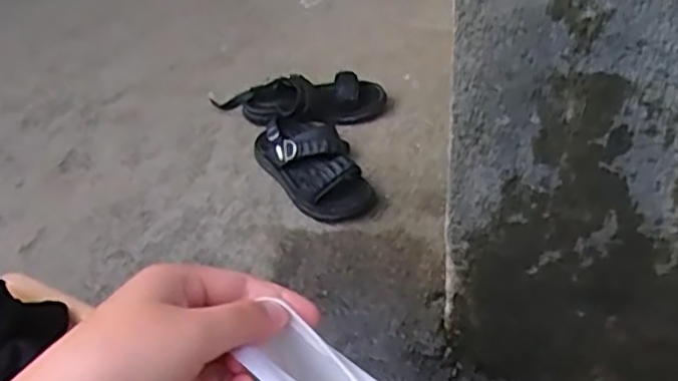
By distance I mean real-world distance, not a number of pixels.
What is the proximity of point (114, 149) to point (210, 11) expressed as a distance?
39.3cm

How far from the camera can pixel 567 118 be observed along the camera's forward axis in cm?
61.5

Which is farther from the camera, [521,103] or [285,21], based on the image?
[285,21]

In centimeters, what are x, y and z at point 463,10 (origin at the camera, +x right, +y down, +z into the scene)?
(10.4, -15.1, 58.7)

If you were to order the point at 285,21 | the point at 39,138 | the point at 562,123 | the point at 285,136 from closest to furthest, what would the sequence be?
the point at 562,123 < the point at 285,136 < the point at 39,138 < the point at 285,21

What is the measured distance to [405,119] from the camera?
106.0 cm

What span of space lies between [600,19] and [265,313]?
38.4 cm

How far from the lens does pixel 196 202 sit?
1.014 meters

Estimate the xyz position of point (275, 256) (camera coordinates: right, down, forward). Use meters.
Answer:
(-0.085, 0.087, 0.934)

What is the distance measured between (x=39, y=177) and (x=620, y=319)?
32.90 inches

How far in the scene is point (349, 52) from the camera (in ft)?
4.161

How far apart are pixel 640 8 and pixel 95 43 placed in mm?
966

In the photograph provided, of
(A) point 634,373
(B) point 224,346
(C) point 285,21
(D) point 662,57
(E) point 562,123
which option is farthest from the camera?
(C) point 285,21

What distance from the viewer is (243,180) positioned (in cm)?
103.1

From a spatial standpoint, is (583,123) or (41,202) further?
(41,202)

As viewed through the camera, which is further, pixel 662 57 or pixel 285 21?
pixel 285 21

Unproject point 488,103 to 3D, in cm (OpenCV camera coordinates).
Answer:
(13.5, -7.8, 63.0)

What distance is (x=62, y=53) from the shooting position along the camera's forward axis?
122.2cm

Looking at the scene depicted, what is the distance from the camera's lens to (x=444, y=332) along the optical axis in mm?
829

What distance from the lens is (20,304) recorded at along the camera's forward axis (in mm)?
530

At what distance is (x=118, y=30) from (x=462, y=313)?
0.836m

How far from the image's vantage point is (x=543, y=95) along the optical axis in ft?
1.998

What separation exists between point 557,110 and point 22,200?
0.802 m
